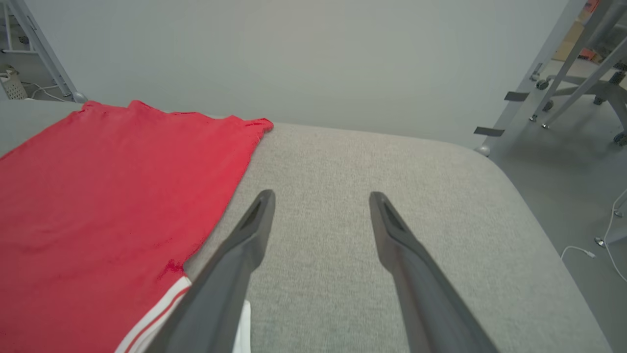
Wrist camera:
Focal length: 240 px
Input: Could you tell me how far apart the surface at 268,33 and the garment near 113,196 really are (centimeters)? Round it. Reply in plain English.
Output: The surface at 268,33 and the garment near 113,196 are 43 centimeters apart.
Input: Which one is farther, camera-wise: the surface at 312,339 or the garment near 113,196? Reply in plain English.
Output: As for the surface at 312,339 and the garment near 113,196, the farther away is the garment near 113,196.
Input: Say the depth of the surface at 301,65. Measure in centimeters. Round it. Reply in plain English.
Output: The image puts the surface at 301,65 at a depth of 55 centimeters.
Input: The surface at 268,33 closer than 70 centimeters to the lens? Return a boolean.
Output: True
